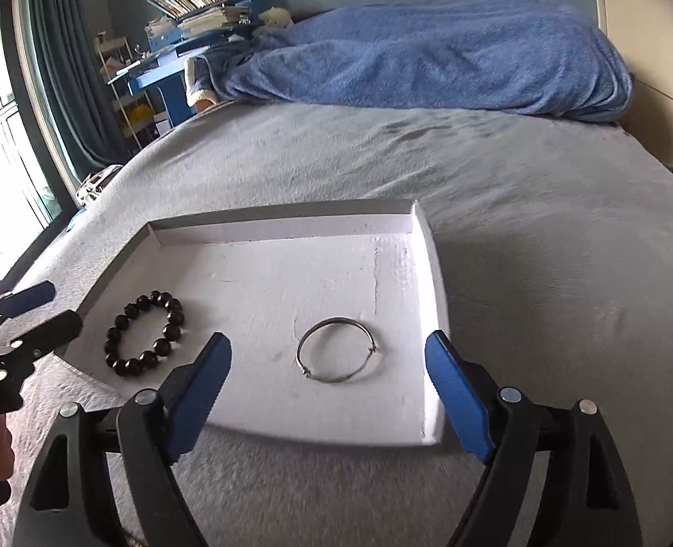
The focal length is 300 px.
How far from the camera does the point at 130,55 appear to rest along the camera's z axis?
4.166 ft

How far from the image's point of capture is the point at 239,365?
185mm

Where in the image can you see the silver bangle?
(337, 350)

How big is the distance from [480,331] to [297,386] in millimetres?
124

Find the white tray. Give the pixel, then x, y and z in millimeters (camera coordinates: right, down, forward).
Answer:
(432, 253), at (64, -13, 189)

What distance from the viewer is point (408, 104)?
65.8 cm

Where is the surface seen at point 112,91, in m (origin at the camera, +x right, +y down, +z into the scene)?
(-1.513, -1.221, 1.282)

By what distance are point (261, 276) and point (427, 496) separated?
0.671 feet

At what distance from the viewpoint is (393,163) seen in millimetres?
372

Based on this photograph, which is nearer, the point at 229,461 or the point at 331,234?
the point at 229,461

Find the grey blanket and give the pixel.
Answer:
(521, 196)

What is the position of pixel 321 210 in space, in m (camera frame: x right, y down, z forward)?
(-0.013, -0.055, 0.254)

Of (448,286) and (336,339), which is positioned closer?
(336,339)

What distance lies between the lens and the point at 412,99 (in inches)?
25.55

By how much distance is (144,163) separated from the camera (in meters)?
0.515

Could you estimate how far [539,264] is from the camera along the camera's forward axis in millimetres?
213

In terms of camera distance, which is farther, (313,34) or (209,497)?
(313,34)

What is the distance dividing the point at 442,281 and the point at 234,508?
17.9 cm

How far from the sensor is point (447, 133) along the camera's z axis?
44.4cm

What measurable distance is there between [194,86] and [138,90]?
0.862 m

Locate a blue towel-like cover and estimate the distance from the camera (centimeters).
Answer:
[449, 56], 57.8 centimeters
